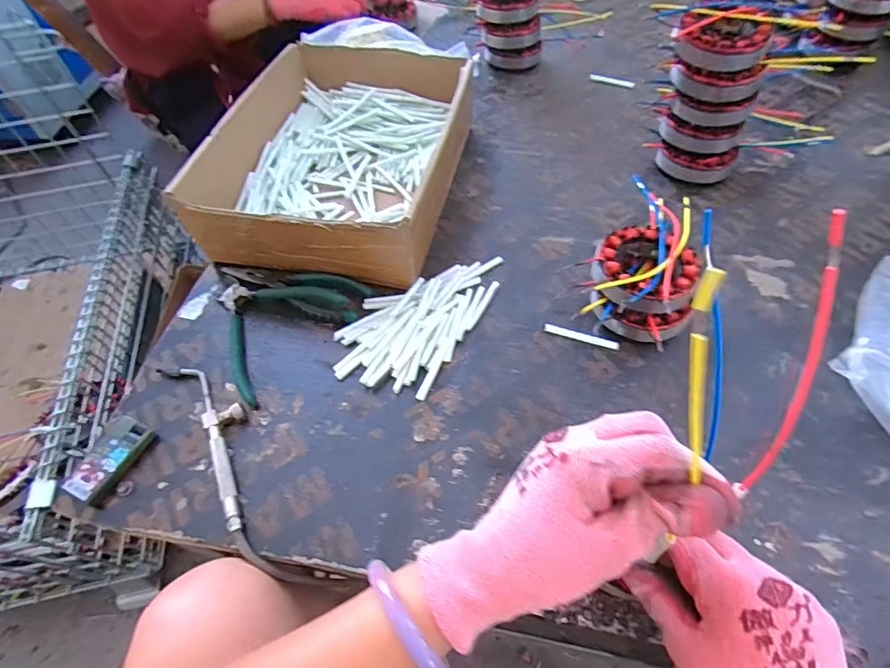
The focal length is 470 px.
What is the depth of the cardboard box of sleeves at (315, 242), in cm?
55.2
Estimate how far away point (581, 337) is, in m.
0.443
